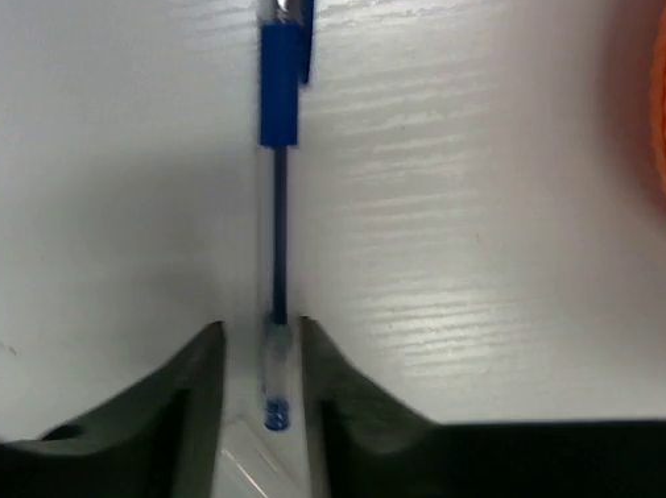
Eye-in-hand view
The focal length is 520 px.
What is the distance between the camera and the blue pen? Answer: Somewhere near 13.0 cm.
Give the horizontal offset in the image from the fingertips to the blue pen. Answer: Approximately 0.7 cm to the right.
